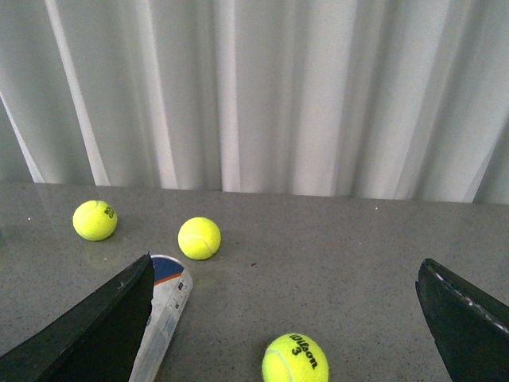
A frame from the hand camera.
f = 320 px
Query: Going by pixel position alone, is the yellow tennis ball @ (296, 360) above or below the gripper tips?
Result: Below.
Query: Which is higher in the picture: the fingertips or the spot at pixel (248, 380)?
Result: The fingertips.
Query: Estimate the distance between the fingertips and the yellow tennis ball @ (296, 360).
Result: 0.239 m.
